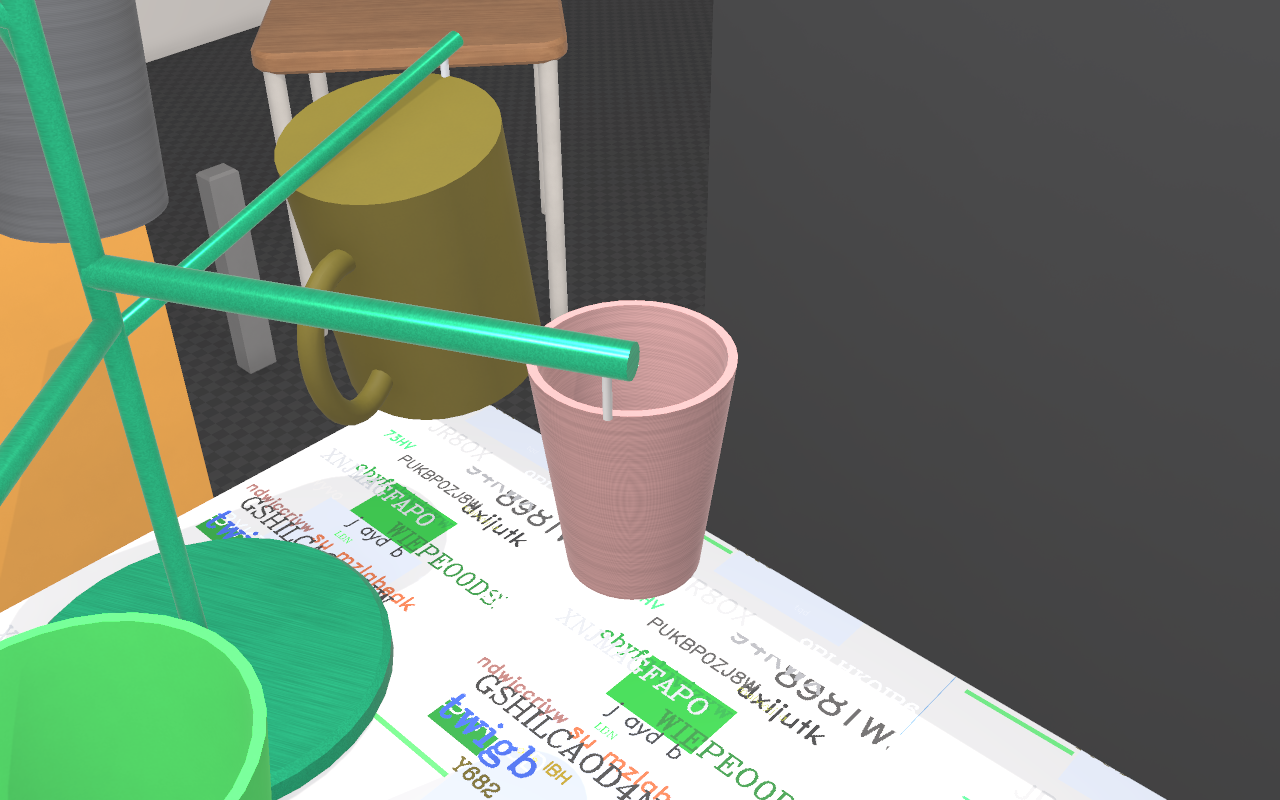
Determine whether the cup at x=637, y=458 or the mug at x=411, y=243 is closer to the camera.
The cup.

Which one is closer up, the spot at x=70, y=690 or the spot at x=1060, y=77?
The spot at x=70, y=690.

I need to know: is the spot at x=645, y=565 nearer the camera than the spot at x=700, y=281 is? Yes or no?
Yes.

Distance of the mug at x=411, y=243 relative to the spot at x=1060, y=77 in centimetres?
34.7 cm.

How far off is the spot at x=1111, y=90 from whoever took this picture in centimetres?
61.9 cm.

What distance is the spot at x=1095, y=24 from the camera at in centimetres?
61.1 cm.

